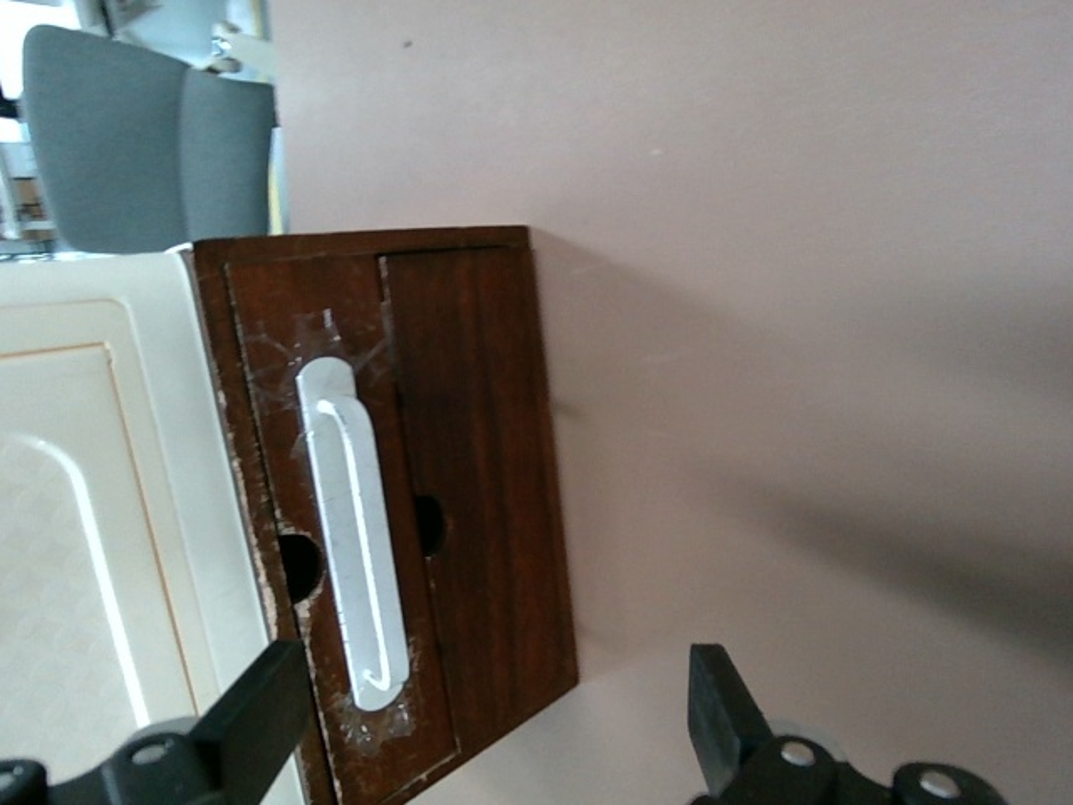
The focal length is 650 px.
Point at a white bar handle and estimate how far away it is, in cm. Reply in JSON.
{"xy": [352, 537], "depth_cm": 35.4}
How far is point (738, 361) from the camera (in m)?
0.333
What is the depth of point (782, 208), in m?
0.296
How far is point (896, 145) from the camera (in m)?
0.254
